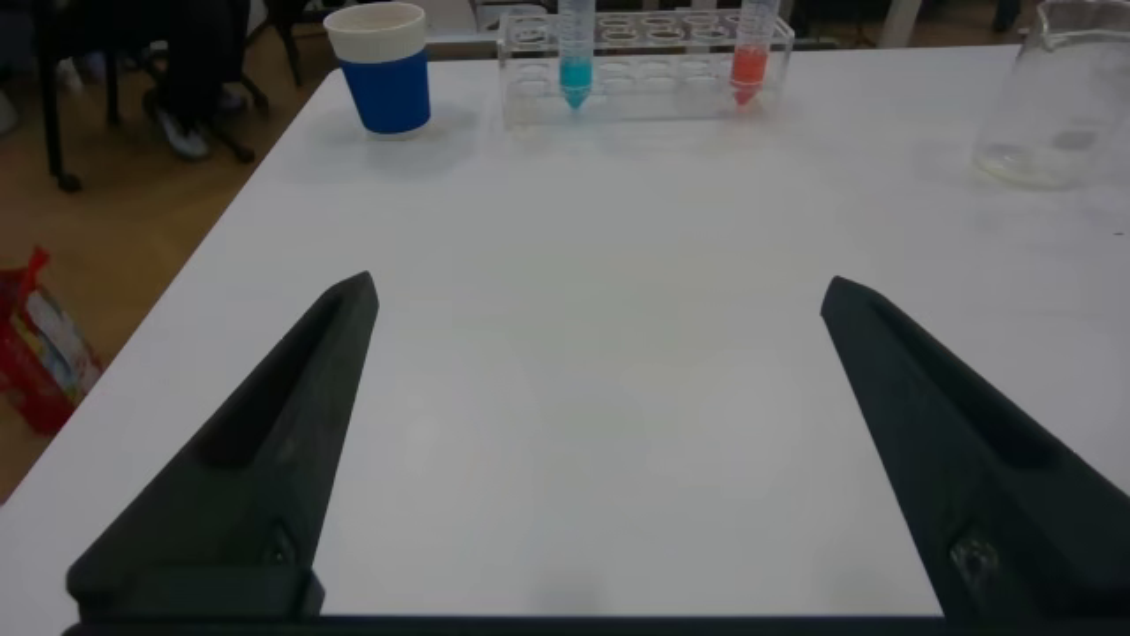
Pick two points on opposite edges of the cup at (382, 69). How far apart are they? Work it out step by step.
Actual size ≈ 6.4 cm
Edges: (344, 72), (427, 67)
Size in pixels = √((427 − 344)² + (72 − 67)²) = 83 px
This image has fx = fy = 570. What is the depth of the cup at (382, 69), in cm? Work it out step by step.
Distance = focal length × actual size ÷ size in pixels = 570 × 6.4 ÷ 83 = 44.0 cm
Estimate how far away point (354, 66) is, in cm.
43.5
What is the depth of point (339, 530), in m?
0.235
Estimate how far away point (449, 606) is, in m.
0.213
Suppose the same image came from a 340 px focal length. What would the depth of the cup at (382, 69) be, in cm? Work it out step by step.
Distance = focal length × actual size ÷ size in pixels = 340 × 6.4 ÷ 83 = 26.2 cm
